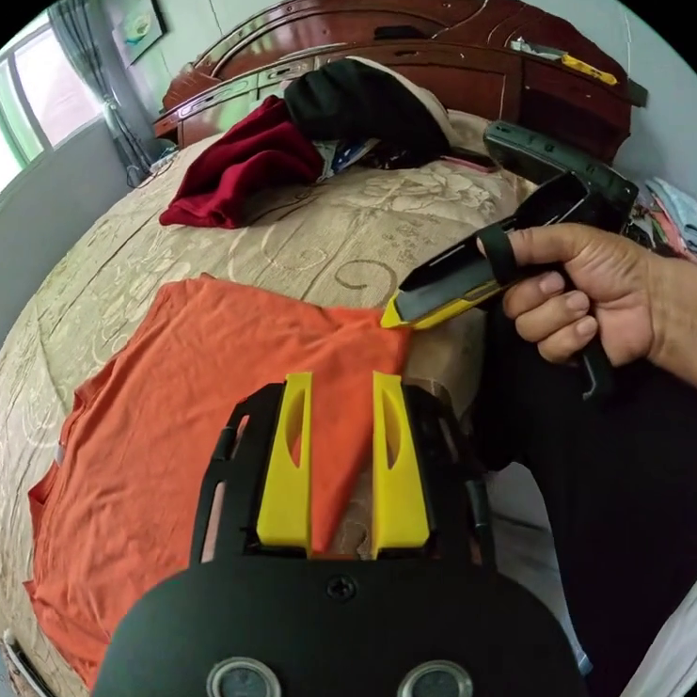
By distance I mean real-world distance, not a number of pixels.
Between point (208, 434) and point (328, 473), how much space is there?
156 millimetres

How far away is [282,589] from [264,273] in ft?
1.482

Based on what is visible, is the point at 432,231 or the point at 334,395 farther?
the point at 432,231

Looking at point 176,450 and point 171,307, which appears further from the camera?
point 171,307

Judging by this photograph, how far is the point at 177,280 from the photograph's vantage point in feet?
1.581

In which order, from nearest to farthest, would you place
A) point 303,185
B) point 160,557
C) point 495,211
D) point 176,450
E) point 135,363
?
point 160,557 < point 176,450 < point 135,363 < point 495,211 < point 303,185

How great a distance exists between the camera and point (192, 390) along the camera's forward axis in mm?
316

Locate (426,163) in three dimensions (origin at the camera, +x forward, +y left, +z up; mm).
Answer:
(597, -204, 493)

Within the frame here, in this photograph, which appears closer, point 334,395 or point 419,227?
point 334,395

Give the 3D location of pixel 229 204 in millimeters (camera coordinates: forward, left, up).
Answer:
(490, 245, 310)

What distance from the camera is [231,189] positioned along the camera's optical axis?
48.4 cm

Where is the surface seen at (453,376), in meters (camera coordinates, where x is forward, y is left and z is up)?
(0.304, -0.127, -0.032)

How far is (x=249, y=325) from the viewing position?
0.360 m

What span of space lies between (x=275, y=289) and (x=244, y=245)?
176 mm

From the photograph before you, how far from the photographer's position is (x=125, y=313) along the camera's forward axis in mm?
467

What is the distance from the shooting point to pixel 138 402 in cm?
31.7

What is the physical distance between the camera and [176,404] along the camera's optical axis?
0.307 meters

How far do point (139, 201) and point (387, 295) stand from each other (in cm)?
136.3

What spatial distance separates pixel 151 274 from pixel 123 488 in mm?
492

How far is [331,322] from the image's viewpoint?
13.66 inches

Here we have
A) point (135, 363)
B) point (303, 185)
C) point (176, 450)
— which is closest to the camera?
point (176, 450)

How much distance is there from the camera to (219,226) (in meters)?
0.551

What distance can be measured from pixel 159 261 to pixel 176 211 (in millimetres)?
161
